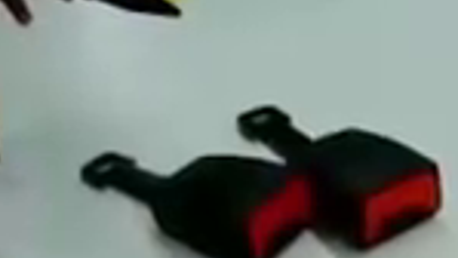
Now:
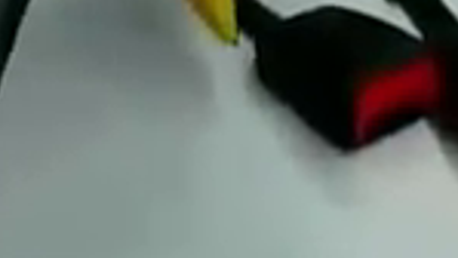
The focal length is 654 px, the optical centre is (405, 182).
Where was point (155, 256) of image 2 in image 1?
out of view
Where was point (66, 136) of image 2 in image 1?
out of view
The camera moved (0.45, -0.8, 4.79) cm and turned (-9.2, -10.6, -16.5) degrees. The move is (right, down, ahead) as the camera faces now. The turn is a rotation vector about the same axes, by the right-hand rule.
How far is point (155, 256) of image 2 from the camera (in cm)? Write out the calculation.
Same point in image 1: out of view, so can't triangulate
Depth by eye ≈ 21.9 cm
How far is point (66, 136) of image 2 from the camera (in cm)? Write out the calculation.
Same point in image 1: out of view, so can't triangulate
Depth by eye ≈ 25.9 cm
